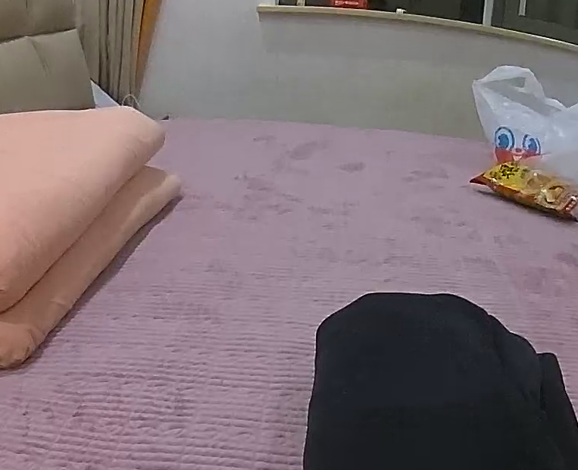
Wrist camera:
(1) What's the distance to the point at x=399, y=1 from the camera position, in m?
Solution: 2.355 m.
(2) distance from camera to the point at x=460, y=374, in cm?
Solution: 48.9 cm.
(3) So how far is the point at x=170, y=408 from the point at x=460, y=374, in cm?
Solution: 29.6 cm.
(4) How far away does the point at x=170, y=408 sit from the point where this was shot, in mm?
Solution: 565 mm.
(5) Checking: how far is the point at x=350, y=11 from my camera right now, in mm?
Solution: 2311 mm.
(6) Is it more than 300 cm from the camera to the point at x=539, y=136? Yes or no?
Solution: No.
